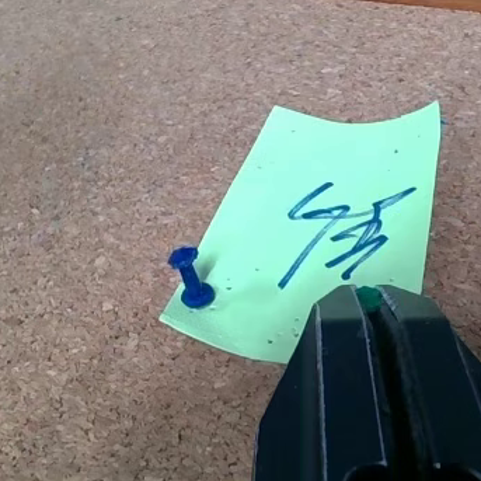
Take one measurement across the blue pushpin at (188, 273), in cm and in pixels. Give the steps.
Real size ~ 1.4 cm
Endpoints: (178, 247), (202, 307)
Size in pixels = sqrt((202 - 178)**2 + (307 - 247)**2) = 65 px
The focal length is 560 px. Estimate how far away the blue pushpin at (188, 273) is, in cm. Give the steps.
Distance = focal length * real size / size in pixels = 560 * 1.4 / 65 = 12.1 cm
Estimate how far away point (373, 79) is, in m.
0.173
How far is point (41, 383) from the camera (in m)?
0.115
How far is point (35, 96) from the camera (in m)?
0.196
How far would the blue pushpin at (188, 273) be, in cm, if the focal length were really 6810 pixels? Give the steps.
Distance = focal length * real size / size in pixels = 6810 * 1.4 / 65 = 146.7 cm
